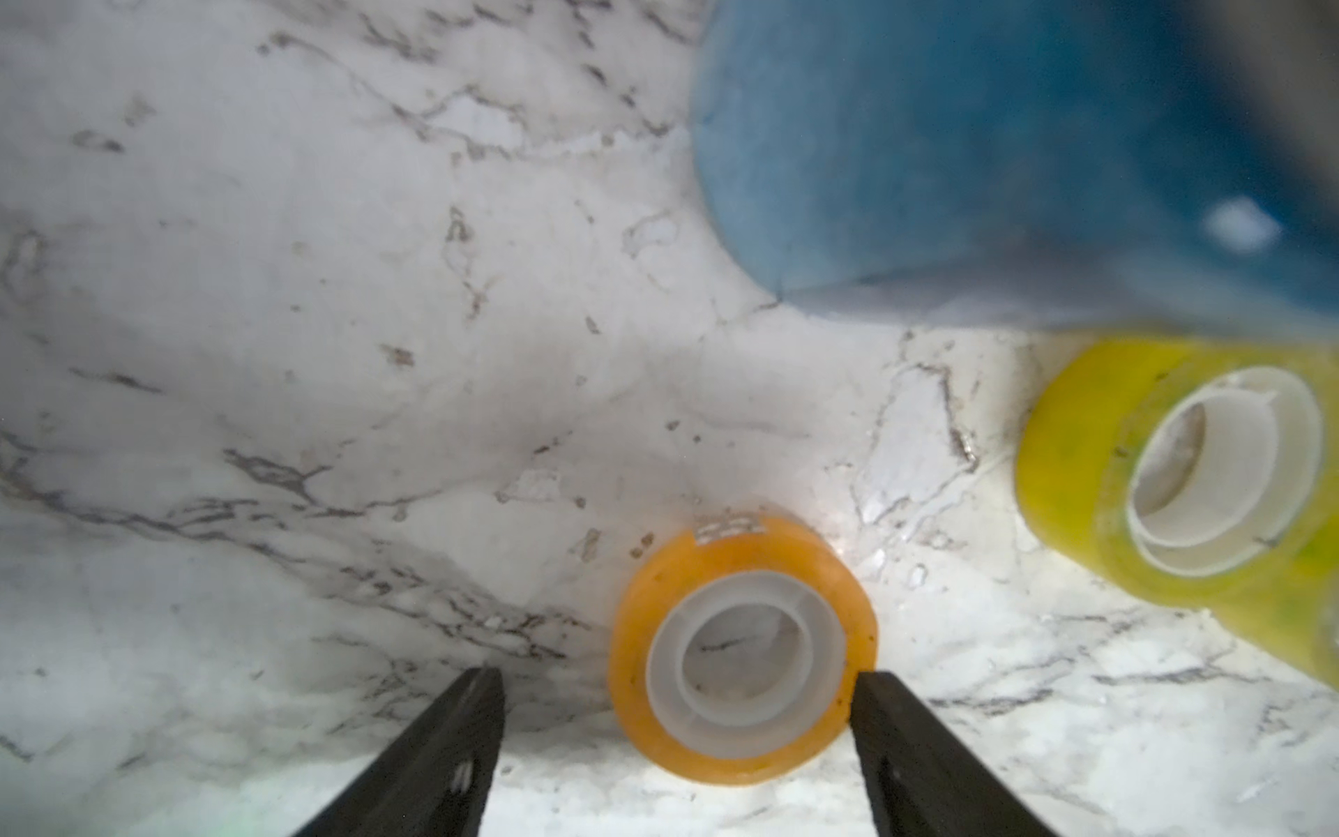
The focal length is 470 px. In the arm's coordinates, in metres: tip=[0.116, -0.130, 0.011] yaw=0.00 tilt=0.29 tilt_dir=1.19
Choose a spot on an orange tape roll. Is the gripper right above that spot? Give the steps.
Orange tape roll: at (741, 651)
Going straight down, the gripper lands at: (676, 693)
Error right in the picture ≈ 0.014 m
Error up in the picture ≈ 0.005 m
Picture right, in the arm's axes = (cos(yaw), sin(yaw)) = (cos(0.00), sin(0.00)) = (1.000, 0.000)
Picture up, in the arm's axes = (-sin(yaw), cos(yaw)) = (0.000, 1.000)
Move = error right × picture right + error up × picture up = 0.014 × (1.000, 0.000) + 0.005 × (0.000, 1.000) = (0.014, 0.005) m
Target = tip + move = (0.116, -0.130) + (0.014, 0.005) = (0.130, -0.125) m
Distance to move = √(0.014² + 0.005²) = 0.015 m
Lined up (within 0.02 m)? 0.015 < 0.02, so yes
